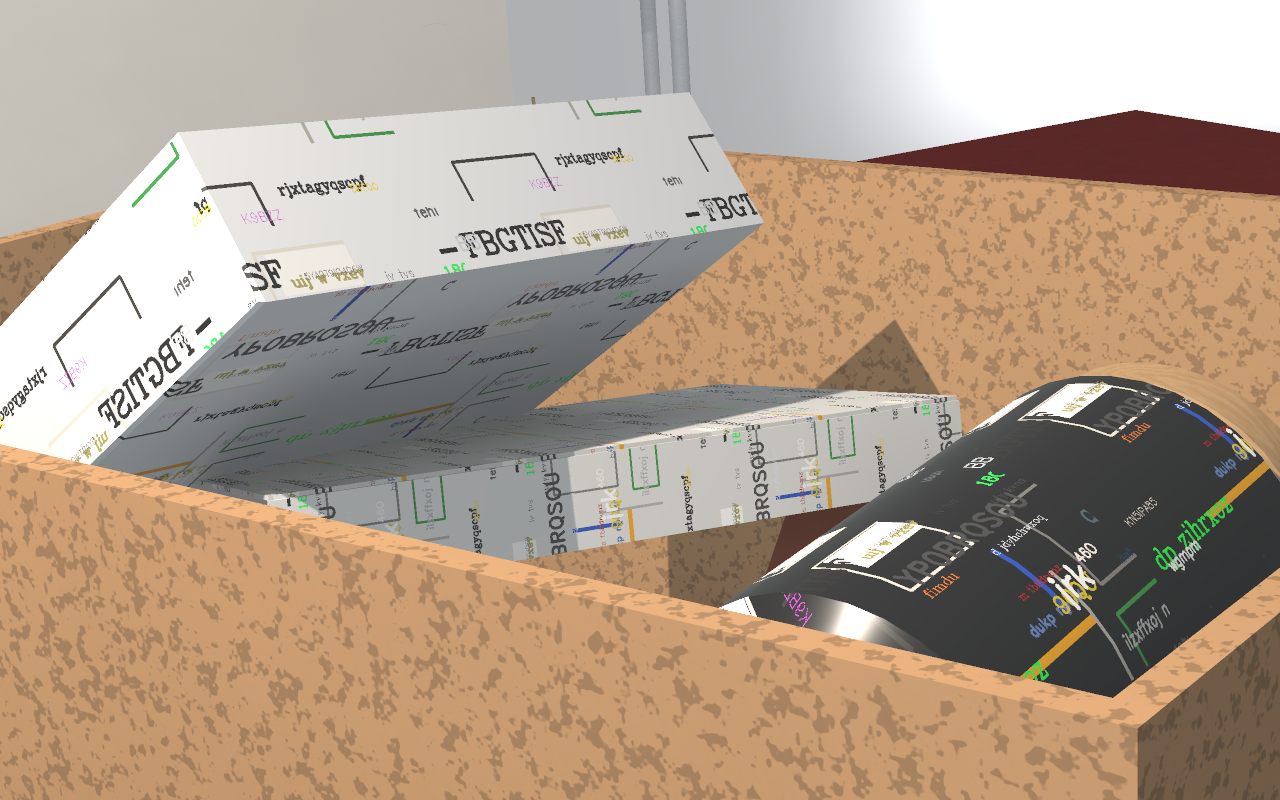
Question: What's the z-distance of the book at 617,468 from the camera (centimeters)? Roughly is fine.
Answer: 51 centimeters.

Question: What's the z-distance of the box at 361,281 from the camera (centimeters)? Roughly is fine.
Answer: 46 centimeters.

Question: What's the z-distance of point 503,350 from the camera (centimeters)? Roughly is fine.
Answer: 56 centimeters.

